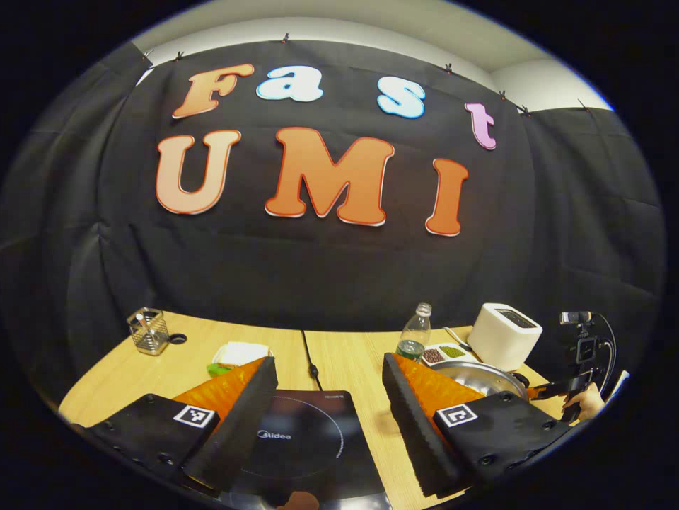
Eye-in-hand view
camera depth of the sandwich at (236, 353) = 43 cm
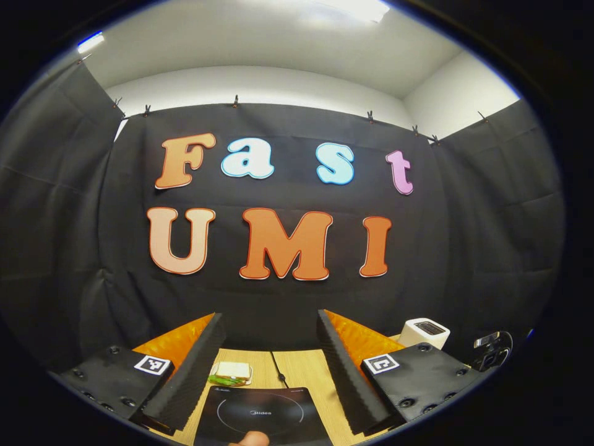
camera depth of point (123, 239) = 65 cm
